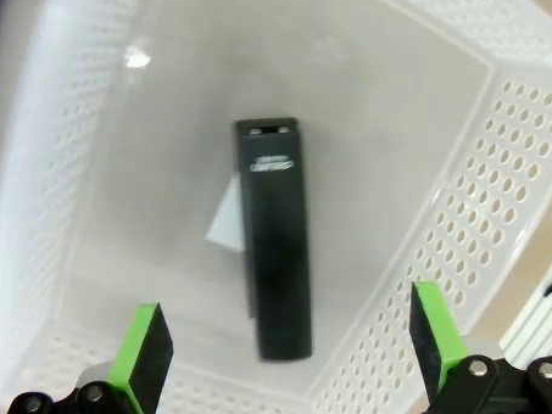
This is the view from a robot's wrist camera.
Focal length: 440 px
Checking: how far is the stapler at (276, 238) from my camera right now?
Answer:
around 198 mm
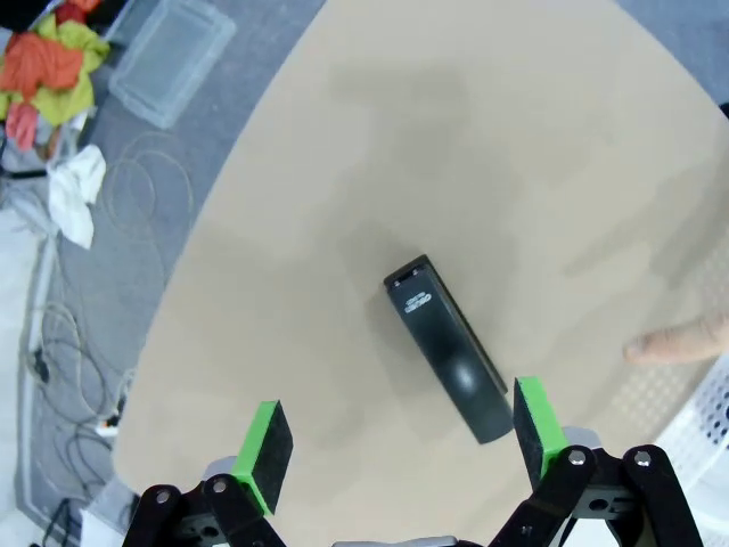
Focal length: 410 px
Checking: how far is the bin at (171, 57) from my camera right now?
Answer:
around 1047 mm
